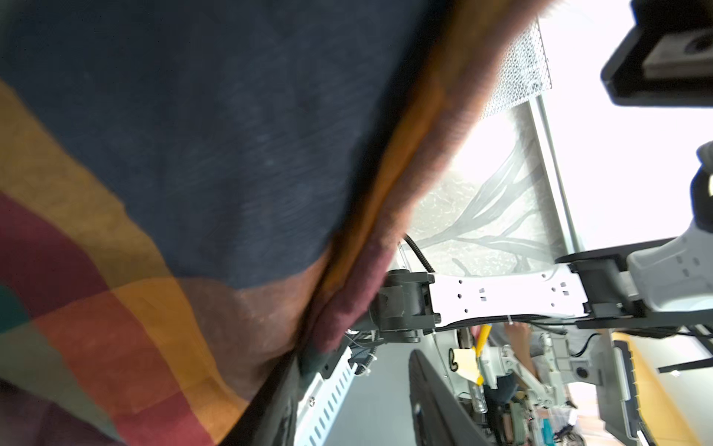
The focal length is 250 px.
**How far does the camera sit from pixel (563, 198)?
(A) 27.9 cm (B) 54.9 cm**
B

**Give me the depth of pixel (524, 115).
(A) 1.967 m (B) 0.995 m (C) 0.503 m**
C

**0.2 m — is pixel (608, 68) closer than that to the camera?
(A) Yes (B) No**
A

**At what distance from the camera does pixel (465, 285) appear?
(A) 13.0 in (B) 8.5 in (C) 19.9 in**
A

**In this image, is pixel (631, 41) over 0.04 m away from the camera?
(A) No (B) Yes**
B

